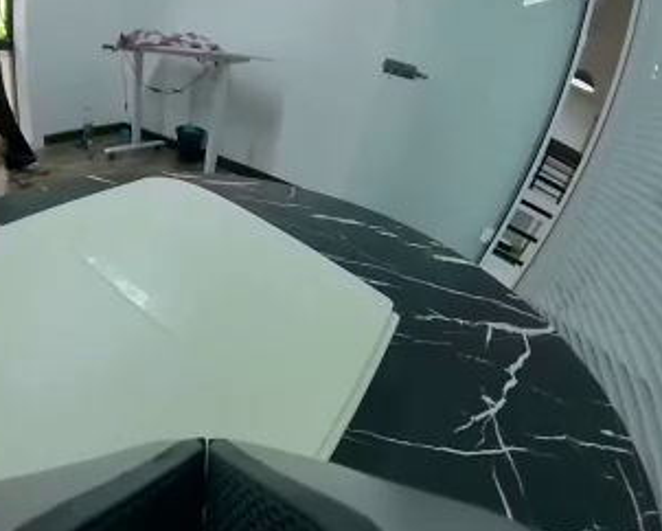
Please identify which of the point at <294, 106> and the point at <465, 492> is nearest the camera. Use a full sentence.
Depth-wise, of the point at <294, 106> and the point at <465, 492>, the nearer is the point at <465, 492>.
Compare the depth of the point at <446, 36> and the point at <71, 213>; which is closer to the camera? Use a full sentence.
When the point at <446, 36> and the point at <71, 213> are compared by distance to the camera, the closer is the point at <71, 213>.
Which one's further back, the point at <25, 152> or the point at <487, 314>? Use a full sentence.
Seen from the camera, of the point at <25, 152> and the point at <487, 314> the further one is the point at <25, 152>.
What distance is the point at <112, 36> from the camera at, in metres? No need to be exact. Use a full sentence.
Measured from the camera, the point at <112, 36> is 2.1 metres away.
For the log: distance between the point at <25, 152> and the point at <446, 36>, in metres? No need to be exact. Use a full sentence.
The point at <25, 152> and the point at <446, 36> sit about 2.4 metres from each other.
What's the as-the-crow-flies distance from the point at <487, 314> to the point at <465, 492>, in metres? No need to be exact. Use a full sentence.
The Euclidean distance from the point at <487, 314> to the point at <465, 492> measures 0.2 metres.
